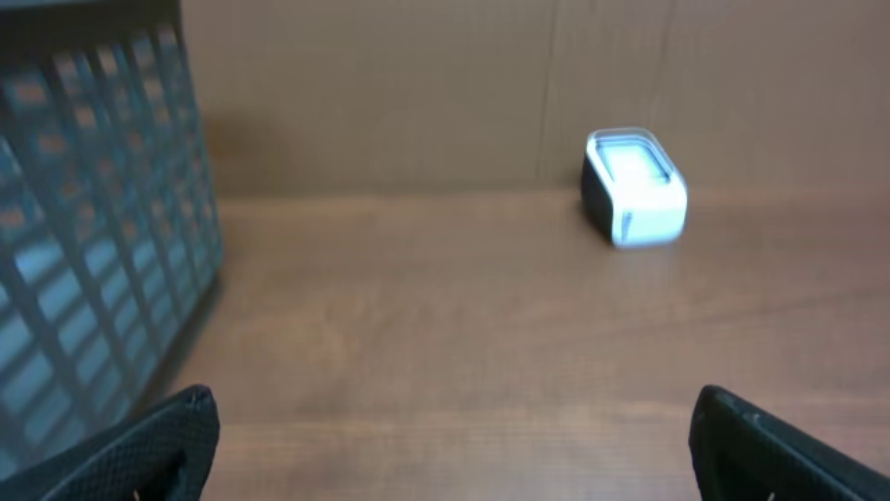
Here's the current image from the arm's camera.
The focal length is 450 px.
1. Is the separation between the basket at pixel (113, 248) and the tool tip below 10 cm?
no
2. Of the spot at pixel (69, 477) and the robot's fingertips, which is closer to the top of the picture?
the robot's fingertips
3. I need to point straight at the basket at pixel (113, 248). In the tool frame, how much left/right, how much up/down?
left: 19.7 cm / down: 4.2 cm
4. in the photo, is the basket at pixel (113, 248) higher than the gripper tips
yes
